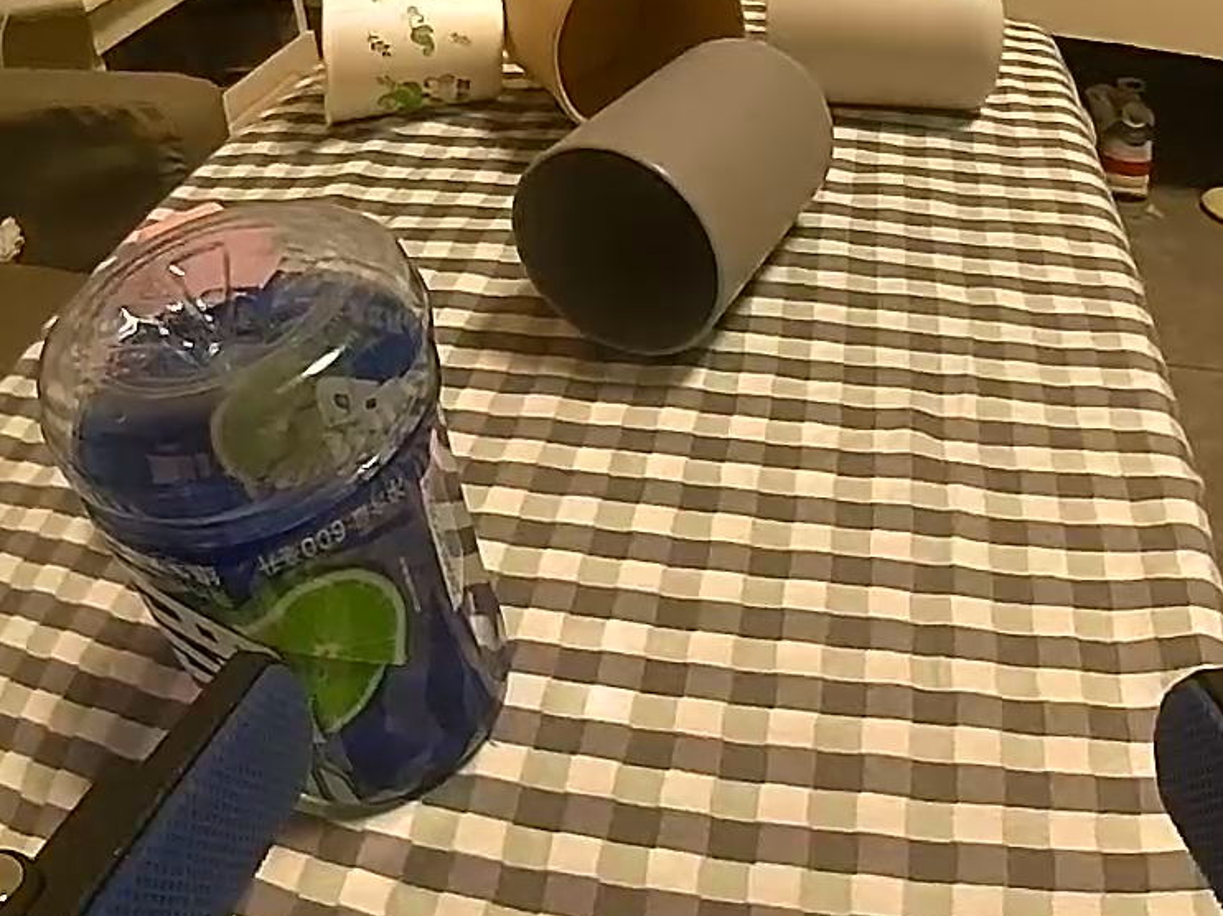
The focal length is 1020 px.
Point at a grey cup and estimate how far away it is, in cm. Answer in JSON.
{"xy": [651, 236], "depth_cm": 30.3}
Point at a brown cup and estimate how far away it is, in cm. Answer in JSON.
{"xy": [605, 20], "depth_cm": 42.7}
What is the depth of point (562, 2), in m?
0.367
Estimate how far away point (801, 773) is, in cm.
20.1
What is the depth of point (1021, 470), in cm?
27.1
